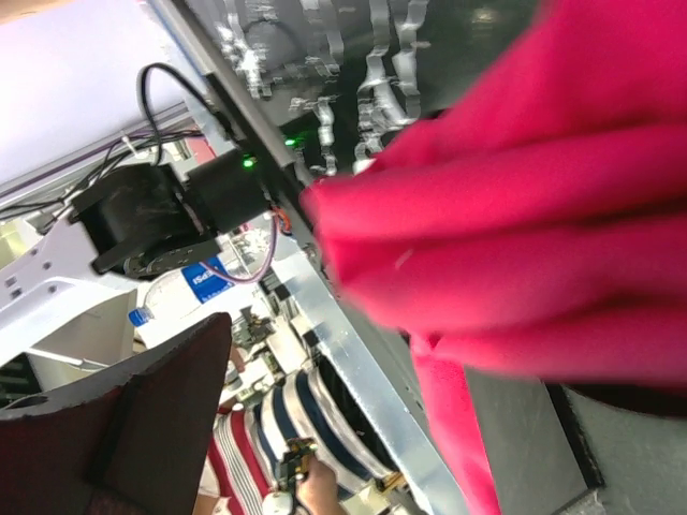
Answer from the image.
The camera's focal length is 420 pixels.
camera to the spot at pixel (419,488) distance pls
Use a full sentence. Looking through the camera, the spot at pixel (419,488) is about 65.5 centimetres away.
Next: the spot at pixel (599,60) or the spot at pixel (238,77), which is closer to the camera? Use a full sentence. Between the spot at pixel (599,60) and the spot at pixel (238,77), the one closer to the camera is the spot at pixel (599,60).
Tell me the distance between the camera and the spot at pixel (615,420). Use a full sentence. From where the picture was taken, the spot at pixel (615,420) is about 6.2 centimetres away.
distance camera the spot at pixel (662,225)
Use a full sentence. From where the picture was taken, the spot at pixel (662,225) is about 6.2 centimetres away.
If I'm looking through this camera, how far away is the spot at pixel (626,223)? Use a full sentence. The z-distance from the camera to the spot at pixel (626,223) is 6.5 centimetres.
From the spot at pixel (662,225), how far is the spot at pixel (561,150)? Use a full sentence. The distance from the spot at pixel (662,225) to the spot at pixel (561,150) is 1.8 centimetres.
